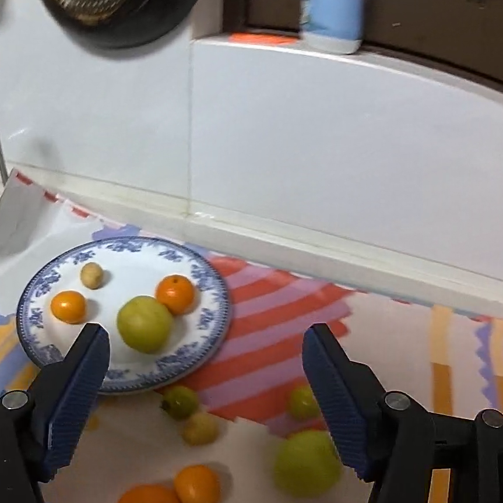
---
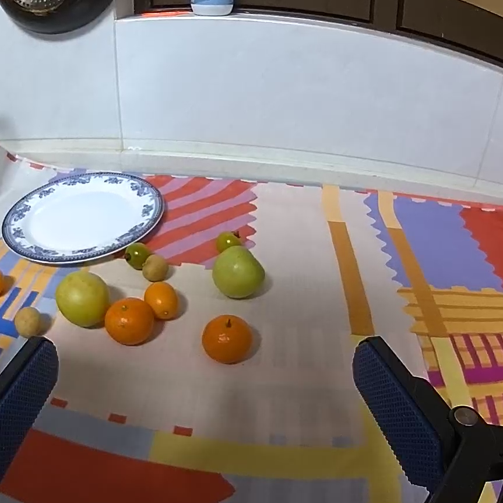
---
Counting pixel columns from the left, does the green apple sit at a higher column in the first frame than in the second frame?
No.

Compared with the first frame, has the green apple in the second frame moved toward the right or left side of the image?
Right.

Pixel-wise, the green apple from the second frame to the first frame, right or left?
Left.

